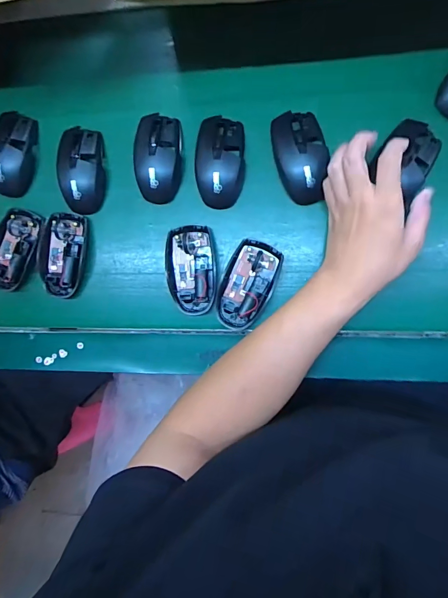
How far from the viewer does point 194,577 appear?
0.740 ft

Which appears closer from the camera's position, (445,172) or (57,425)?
(445,172)

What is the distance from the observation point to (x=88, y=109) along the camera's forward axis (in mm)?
521

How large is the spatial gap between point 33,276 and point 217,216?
0.24m

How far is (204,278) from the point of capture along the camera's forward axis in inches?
17.42

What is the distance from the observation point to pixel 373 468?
0.926 ft

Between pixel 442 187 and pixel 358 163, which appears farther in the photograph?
pixel 442 187

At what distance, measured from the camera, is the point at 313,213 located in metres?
0.45

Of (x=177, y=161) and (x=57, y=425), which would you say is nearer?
(x=177, y=161)

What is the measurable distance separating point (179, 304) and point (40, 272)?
18.2 cm

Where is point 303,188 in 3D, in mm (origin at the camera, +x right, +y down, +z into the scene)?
(89, -123, 416)

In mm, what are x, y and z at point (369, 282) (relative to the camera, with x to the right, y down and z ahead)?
(146, -17, 376)

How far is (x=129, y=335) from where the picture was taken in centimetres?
46.9

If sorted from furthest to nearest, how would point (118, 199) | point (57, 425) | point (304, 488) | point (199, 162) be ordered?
point (57, 425)
point (118, 199)
point (199, 162)
point (304, 488)

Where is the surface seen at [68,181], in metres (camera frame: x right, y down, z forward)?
(-0.186, -0.140, 0.447)

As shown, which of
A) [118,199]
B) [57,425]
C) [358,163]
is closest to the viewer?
[358,163]

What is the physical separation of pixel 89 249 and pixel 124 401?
53.6 centimetres

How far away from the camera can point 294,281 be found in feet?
1.45

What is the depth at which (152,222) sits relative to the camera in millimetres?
466

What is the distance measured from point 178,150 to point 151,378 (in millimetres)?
615

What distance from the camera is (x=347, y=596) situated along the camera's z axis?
196 millimetres

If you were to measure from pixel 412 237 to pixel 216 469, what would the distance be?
0.961 ft

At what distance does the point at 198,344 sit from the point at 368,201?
246 mm
